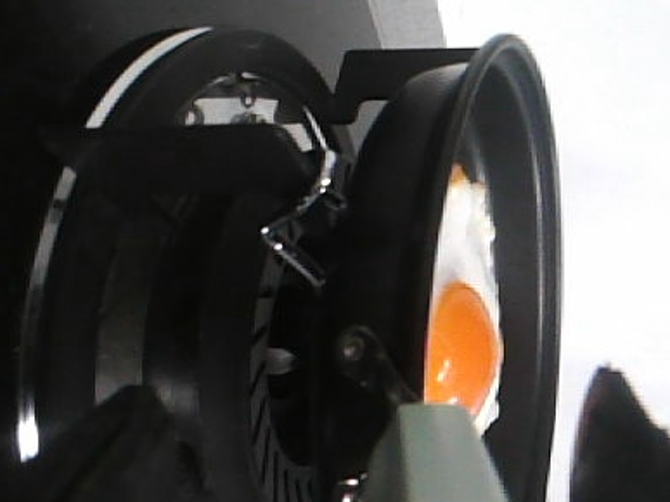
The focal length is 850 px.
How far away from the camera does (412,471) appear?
0.093 metres

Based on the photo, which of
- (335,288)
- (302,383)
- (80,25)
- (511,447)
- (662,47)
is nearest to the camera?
(335,288)

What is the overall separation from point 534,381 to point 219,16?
0.530 feet

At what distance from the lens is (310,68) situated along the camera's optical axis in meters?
0.277

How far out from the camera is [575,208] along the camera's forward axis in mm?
569

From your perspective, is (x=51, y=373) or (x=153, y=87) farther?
(x=153, y=87)

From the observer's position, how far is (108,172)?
173 mm

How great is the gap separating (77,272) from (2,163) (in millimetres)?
26

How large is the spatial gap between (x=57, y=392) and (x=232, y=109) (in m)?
0.096

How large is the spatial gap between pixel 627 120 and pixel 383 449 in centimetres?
43.2

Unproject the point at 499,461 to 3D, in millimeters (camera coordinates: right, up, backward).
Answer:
(56, -72, -285)

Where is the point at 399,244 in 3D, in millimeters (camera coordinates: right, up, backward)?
(13, 1, -172)

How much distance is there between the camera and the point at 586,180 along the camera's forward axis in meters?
0.545

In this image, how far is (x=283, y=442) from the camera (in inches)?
9.08

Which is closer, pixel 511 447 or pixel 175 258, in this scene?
pixel 175 258

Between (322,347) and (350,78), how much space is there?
14.2 centimetres

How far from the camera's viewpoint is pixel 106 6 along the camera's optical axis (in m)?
0.208

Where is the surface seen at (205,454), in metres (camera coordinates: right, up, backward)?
(-0.031, -0.049, -0.208)

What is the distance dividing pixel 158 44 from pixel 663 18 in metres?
0.314

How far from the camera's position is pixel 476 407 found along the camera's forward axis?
0.238 meters

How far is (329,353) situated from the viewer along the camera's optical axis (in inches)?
6.76

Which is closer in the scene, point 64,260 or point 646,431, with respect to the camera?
point 646,431

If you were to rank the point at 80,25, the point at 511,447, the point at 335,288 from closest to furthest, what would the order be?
1. the point at 335,288
2. the point at 80,25
3. the point at 511,447
